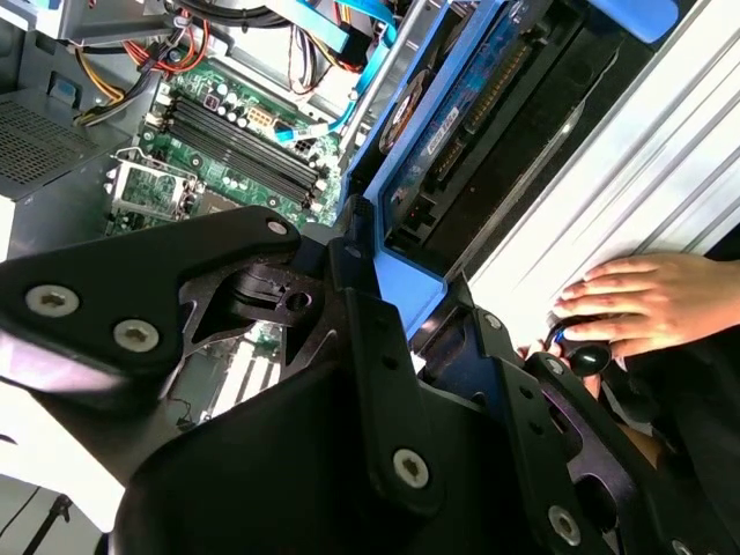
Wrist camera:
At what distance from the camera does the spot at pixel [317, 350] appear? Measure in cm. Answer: 9.9
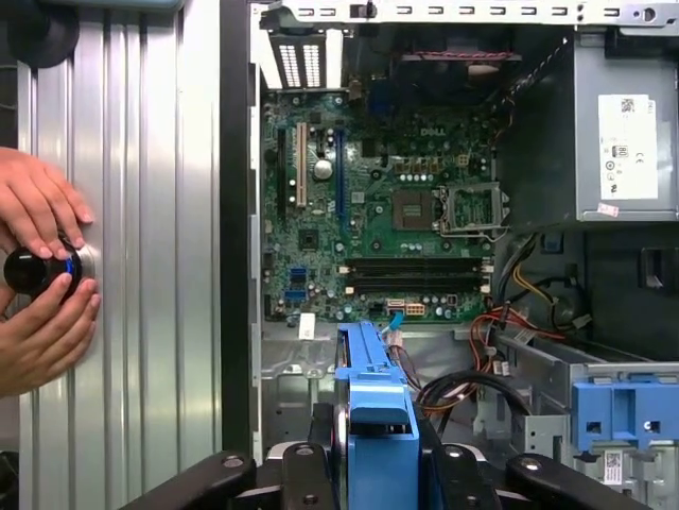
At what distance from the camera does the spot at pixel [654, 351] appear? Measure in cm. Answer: 35.8
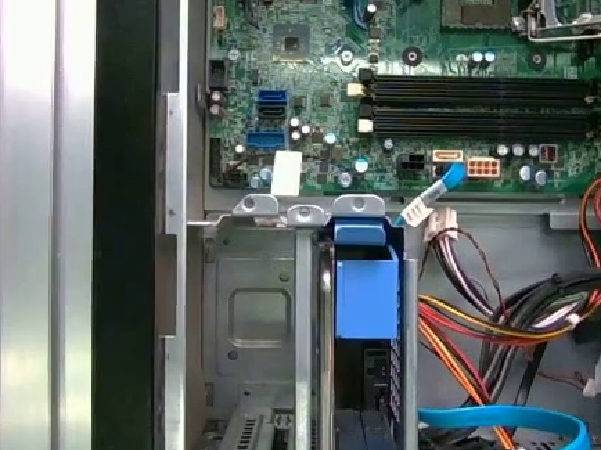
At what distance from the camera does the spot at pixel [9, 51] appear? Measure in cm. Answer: 34.6
